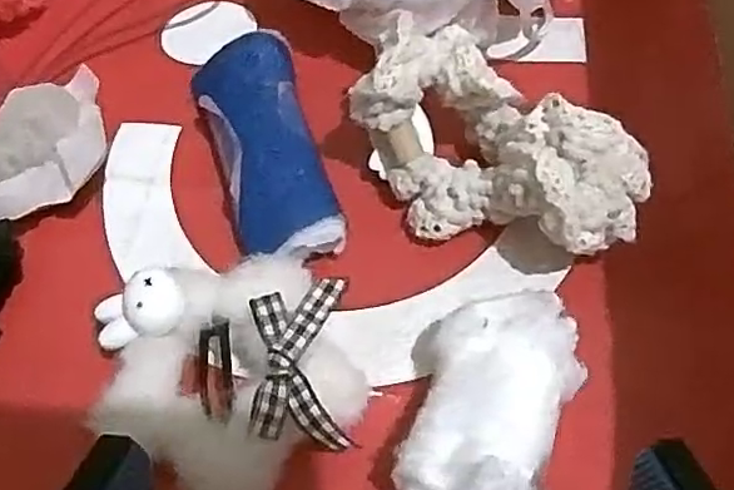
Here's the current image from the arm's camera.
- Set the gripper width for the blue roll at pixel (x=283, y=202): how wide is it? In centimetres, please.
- 2.4 cm.
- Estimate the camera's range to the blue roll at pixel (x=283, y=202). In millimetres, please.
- 185 mm.
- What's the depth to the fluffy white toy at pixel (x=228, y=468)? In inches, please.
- 6.0 in.
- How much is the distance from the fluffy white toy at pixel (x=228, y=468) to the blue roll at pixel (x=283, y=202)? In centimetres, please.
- 6.5 cm.
